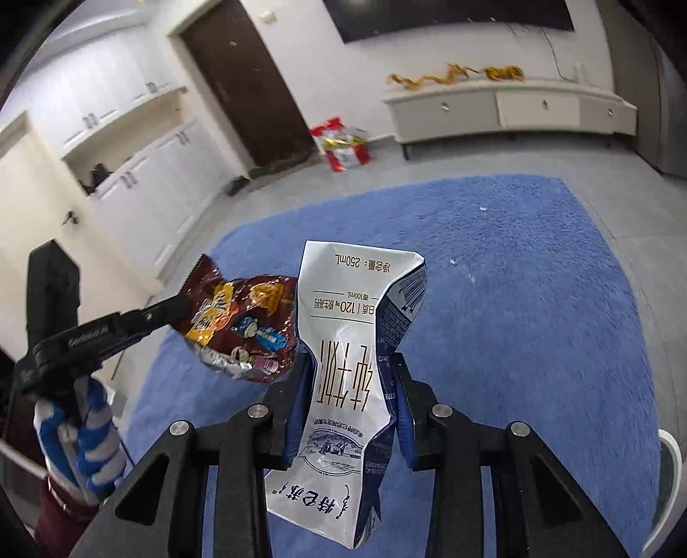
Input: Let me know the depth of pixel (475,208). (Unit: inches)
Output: Around 10.9 inches
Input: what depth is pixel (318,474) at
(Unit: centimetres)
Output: Around 8.3 centimetres
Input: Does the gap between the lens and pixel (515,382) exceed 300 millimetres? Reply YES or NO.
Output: NO
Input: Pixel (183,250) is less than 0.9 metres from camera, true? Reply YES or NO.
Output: NO
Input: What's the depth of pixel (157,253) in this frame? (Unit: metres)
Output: Around 1.618 metres
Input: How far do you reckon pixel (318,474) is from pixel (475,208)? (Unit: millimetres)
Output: Around 304 millimetres
